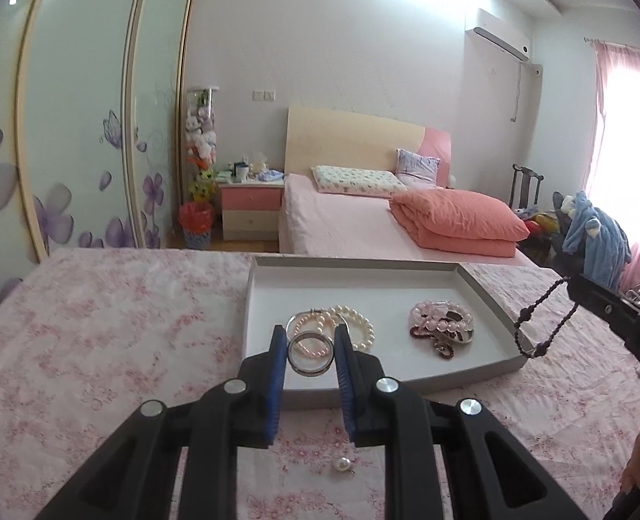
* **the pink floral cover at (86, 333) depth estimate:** 0.23 meters
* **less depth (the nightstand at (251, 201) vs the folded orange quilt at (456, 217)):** the folded orange quilt
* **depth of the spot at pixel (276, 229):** 2.05 meters
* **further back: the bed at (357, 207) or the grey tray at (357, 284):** the bed
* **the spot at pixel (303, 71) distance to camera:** 1.82 meters
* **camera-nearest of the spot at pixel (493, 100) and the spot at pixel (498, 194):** the spot at pixel (493, 100)
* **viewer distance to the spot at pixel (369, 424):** 0.06 meters
